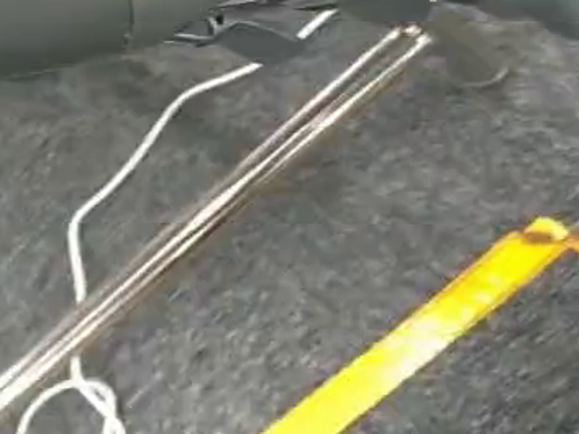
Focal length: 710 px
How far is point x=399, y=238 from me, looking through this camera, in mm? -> 450 millimetres from the camera.
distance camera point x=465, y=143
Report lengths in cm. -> 43.6 centimetres from the camera.
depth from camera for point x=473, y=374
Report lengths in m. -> Maybe 0.416 metres.
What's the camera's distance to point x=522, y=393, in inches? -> The camera is 15.9 inches from point x=522, y=393.
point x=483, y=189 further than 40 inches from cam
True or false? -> false
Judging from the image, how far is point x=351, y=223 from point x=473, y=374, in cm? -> roughly 12.4 centimetres
